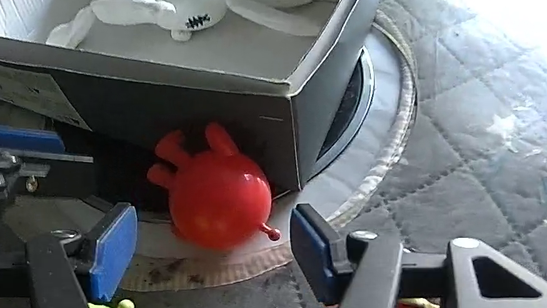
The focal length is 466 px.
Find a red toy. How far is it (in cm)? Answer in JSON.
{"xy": [219, 206], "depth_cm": 20.4}
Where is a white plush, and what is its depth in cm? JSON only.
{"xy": [176, 9], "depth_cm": 33.1}
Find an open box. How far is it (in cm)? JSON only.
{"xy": [294, 118], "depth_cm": 20.4}
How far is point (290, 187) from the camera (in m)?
0.243
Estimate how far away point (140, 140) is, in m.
0.276
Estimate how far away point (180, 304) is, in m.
0.202
